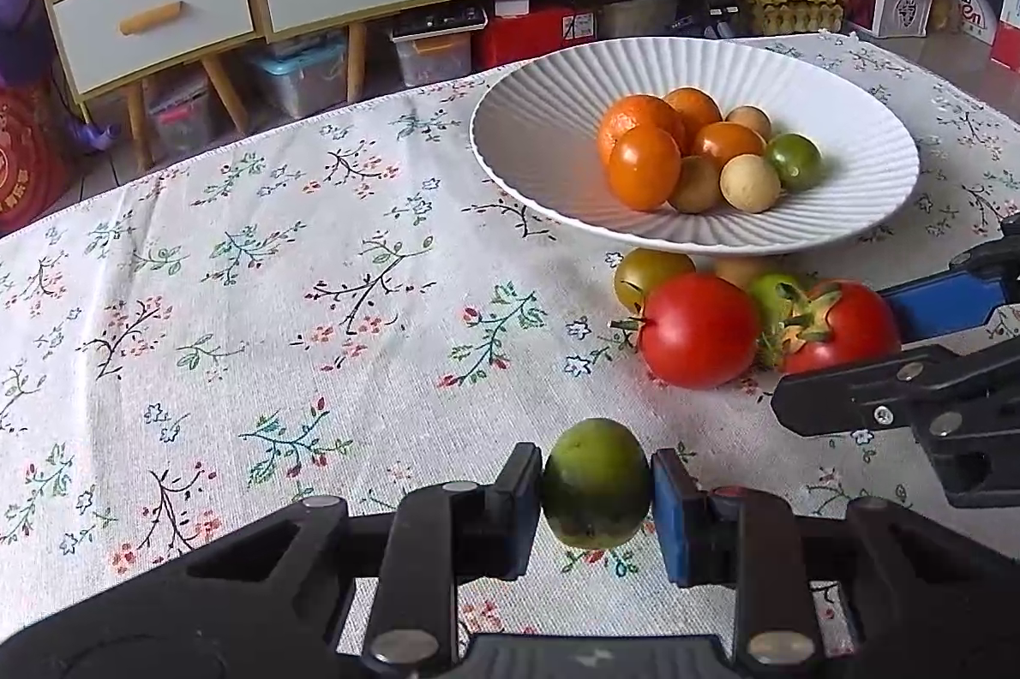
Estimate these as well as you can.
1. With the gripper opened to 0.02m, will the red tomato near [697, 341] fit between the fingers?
no
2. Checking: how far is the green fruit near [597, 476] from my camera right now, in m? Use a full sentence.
The camera sees the green fruit near [597, 476] at a depth of 0.140m.
